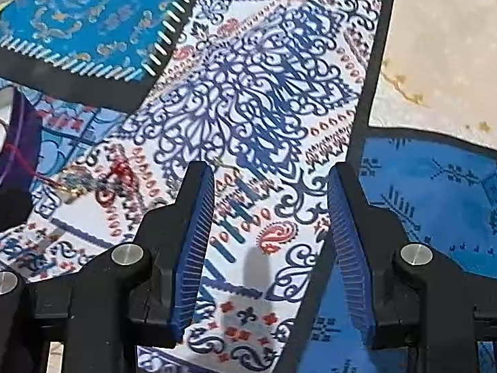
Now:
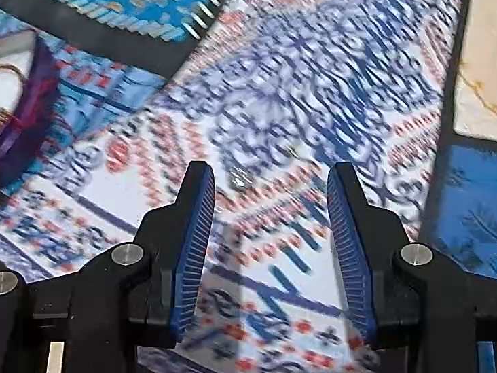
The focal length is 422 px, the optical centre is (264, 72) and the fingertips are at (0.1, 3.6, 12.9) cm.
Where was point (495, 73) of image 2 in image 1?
[419, 65]
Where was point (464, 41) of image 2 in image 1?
[386, 41]
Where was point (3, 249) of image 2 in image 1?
out of view
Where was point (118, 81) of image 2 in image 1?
[89, 122]
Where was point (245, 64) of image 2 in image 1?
[181, 92]
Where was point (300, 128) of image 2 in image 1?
[225, 140]
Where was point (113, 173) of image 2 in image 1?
[78, 197]
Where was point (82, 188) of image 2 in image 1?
[55, 211]
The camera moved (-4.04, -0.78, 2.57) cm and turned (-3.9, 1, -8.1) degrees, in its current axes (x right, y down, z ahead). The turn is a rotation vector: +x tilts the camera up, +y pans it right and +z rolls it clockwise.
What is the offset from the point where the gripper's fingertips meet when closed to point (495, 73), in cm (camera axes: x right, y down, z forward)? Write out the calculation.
Same point in image 1: (419, 65)
Lens distortion: too large to triangulate
Depth ≈ 20.2 cm
Right of the camera ≈ 12.4 cm
Down from the camera ≈ 0.0 cm
From the fingertips = (right, down, depth) − fingertips = (12.4, 0.0, 20.2) − (0.1, 3.6, 12.9) = (12.3, -3.6, 7.3) cm
Between the fingers? no
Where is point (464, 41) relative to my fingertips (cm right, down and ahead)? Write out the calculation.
Same point in image 1: (386, 41)
Lens distortion: too large to triangulate
Depth ≈ 21.2 cm
Right of the camera ≈ 11.0 cm
Down from the camera ≈ -1.7 cm
From the fingertips = (right, down, depth) − fingertips = (11.0, -1.7, 21.2) − (0.1, 3.6, 12.9) = (10.9, -5.3, 8.3) cm
Between the fingers? no
